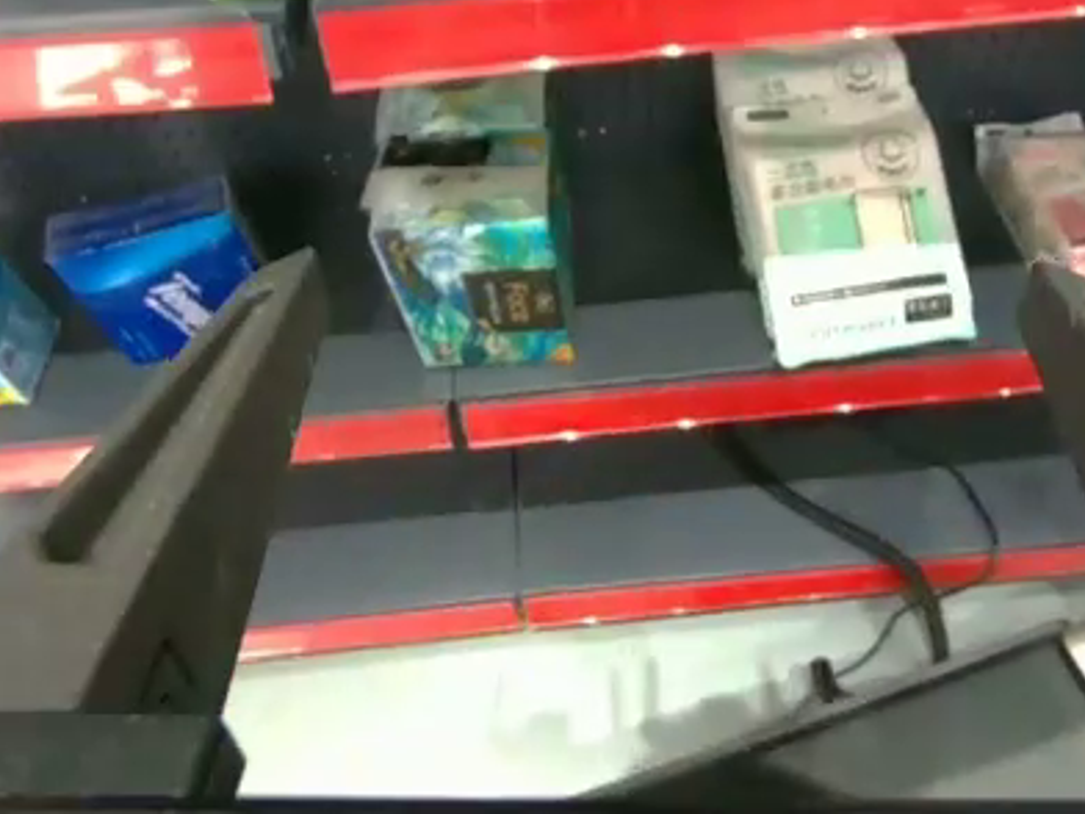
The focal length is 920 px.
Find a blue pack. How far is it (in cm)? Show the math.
Pixel: (153, 258)
Opposite edges: (86, 308), (227, 193)
Apparent size = √((227 − 86)² + (308 − 193)²) = 182 px
Physical size ≈ 15.7 cm
Depth = focal length × physical size ÷ apparent size = 920 × 15.7 ÷ 182 = 79.4 cm
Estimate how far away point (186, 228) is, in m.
0.739
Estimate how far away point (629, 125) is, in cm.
93.9
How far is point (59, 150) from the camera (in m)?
0.908
